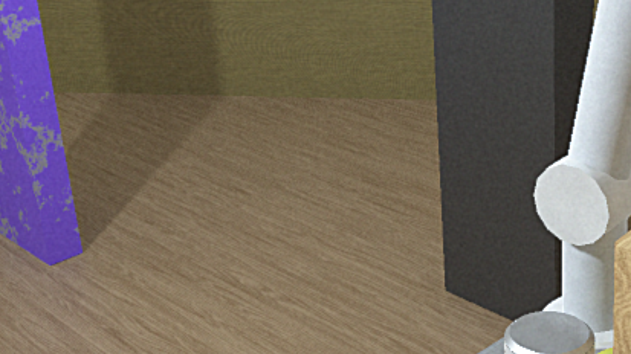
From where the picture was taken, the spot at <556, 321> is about 31 inches away.
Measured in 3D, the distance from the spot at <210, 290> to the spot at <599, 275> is 75 inches.
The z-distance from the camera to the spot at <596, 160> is 34 inches.
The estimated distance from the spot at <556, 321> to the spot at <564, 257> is 6 inches.
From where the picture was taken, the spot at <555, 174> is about 35 inches away.
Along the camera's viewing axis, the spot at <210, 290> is 107 inches out.
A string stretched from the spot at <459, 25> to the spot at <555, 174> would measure 57 inches.
